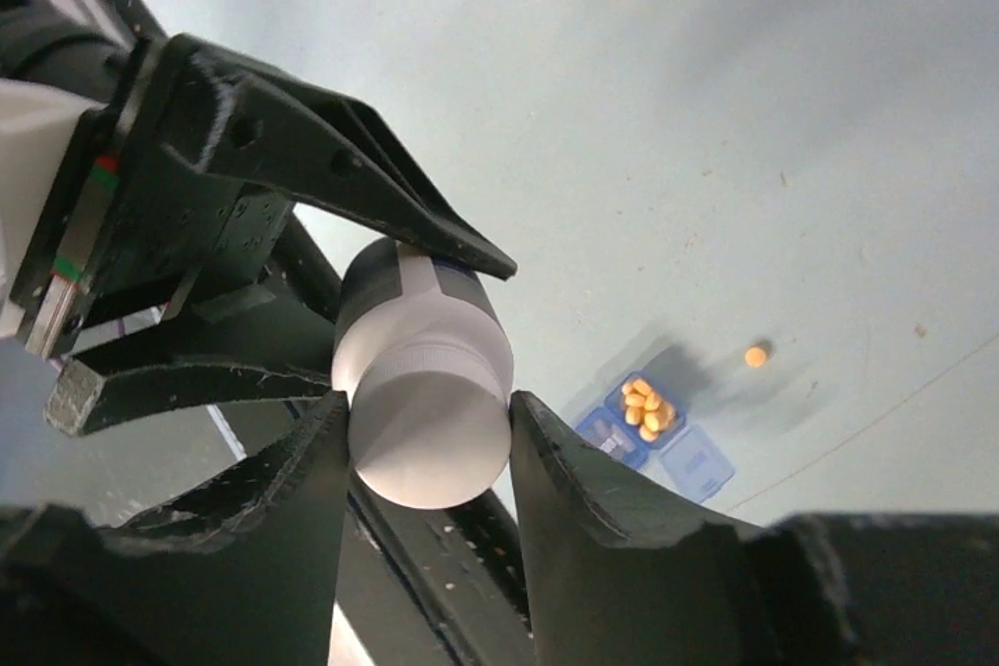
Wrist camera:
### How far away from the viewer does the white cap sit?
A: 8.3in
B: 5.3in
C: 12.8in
B

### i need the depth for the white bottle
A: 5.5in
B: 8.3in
A

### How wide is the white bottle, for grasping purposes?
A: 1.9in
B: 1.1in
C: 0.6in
A

